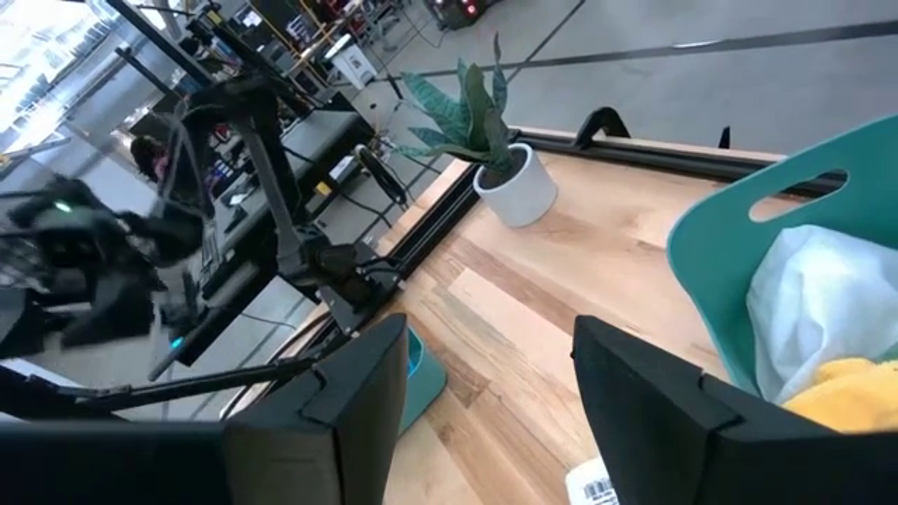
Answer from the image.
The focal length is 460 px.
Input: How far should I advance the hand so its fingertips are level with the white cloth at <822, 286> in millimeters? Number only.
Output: 160
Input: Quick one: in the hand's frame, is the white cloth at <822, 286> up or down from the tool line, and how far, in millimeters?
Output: down by 61
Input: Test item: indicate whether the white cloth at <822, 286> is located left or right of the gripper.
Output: right
